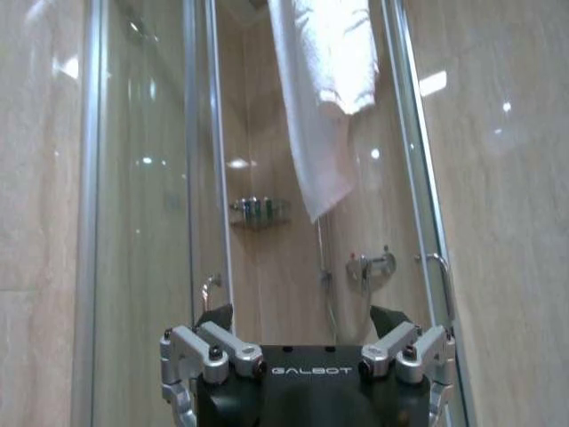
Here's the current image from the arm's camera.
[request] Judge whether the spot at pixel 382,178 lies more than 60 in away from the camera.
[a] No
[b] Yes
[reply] a
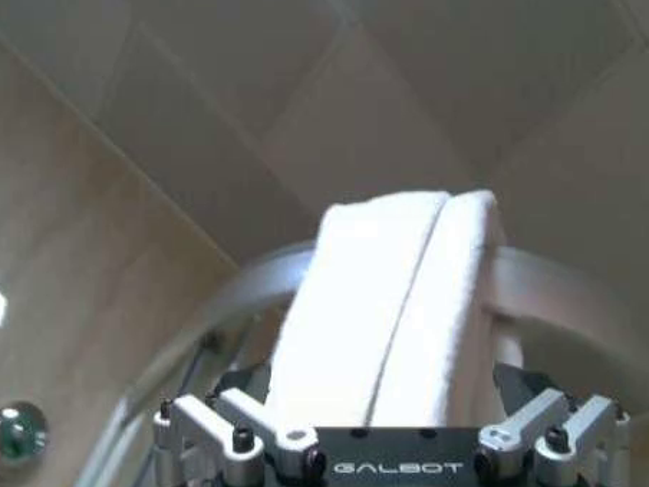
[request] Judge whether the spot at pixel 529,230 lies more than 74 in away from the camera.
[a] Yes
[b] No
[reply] b
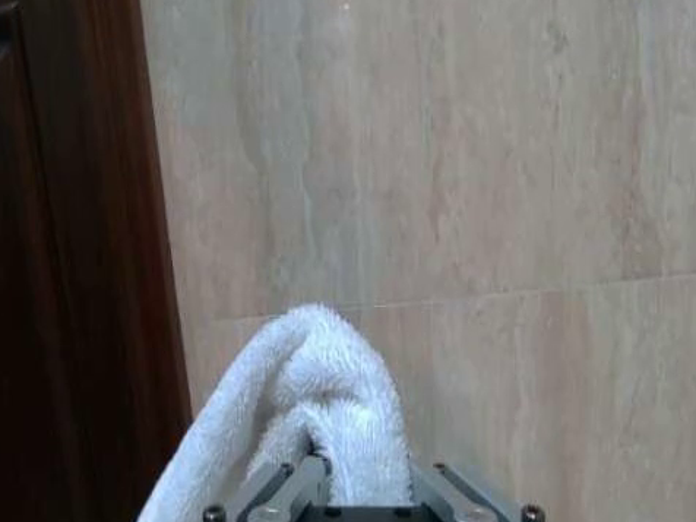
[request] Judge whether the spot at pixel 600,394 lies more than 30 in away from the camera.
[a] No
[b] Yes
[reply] a
